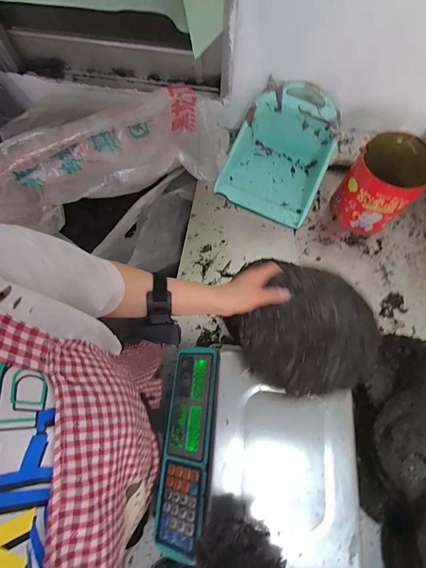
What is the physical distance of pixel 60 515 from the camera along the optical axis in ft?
0.661

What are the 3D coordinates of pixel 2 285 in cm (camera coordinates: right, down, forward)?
(-15.0, 0.1, 21.7)

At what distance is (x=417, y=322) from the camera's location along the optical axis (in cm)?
71.6

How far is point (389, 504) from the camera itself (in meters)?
0.574

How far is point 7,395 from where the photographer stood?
19.6cm

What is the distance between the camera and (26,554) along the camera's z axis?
0.185 m

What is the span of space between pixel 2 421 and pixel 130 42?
2.950 feet

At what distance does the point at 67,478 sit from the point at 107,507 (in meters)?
0.047

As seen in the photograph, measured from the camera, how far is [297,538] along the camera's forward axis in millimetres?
446

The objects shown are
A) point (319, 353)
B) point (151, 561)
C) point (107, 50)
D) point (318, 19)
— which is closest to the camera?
point (319, 353)

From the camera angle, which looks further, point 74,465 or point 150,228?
point 150,228

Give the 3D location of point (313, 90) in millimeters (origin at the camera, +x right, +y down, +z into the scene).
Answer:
(241, -464, 733)

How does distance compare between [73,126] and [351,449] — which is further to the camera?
[73,126]

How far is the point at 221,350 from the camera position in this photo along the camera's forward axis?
55.2cm

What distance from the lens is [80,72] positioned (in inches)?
32.60

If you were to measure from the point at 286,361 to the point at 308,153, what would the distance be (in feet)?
2.053

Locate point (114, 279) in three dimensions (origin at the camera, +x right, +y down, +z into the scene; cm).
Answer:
(-12.9, -0.6, 40.1)

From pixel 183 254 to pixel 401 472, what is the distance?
63.2 cm

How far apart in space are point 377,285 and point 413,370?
0.209m

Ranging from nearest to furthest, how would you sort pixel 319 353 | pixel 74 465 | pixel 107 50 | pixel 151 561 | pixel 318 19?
pixel 74 465, pixel 319 353, pixel 151 561, pixel 318 19, pixel 107 50

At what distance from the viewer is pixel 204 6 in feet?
1.964

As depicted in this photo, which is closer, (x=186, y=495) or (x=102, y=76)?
(x=186, y=495)

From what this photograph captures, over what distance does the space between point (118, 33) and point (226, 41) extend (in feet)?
0.886
